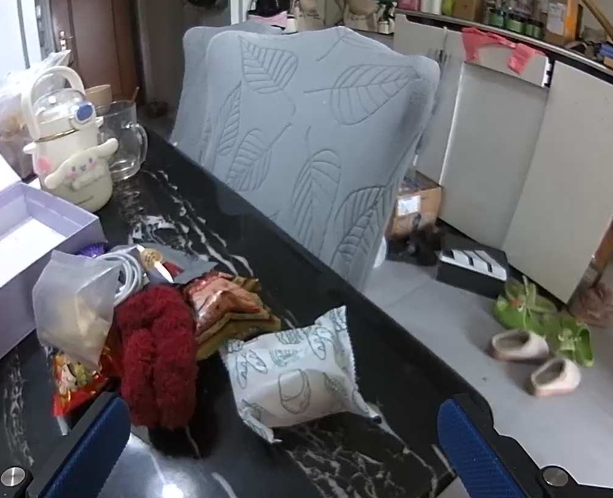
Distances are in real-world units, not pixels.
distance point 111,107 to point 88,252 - 29 cm
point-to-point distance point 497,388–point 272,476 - 113 cm
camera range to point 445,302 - 139 cm
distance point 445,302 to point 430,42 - 110 cm
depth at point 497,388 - 106 cm
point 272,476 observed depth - 19 cm
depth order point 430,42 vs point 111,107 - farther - point 430,42
